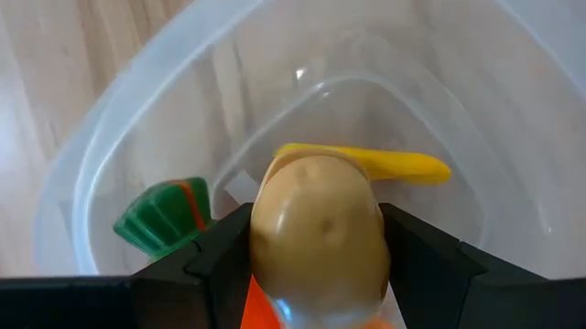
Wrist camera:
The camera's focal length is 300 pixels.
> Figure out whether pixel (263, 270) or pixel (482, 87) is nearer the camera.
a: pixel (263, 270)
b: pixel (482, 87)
a
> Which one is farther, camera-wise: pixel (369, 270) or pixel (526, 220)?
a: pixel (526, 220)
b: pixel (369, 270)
a
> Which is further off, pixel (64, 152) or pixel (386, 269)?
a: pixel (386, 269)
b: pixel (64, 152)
b
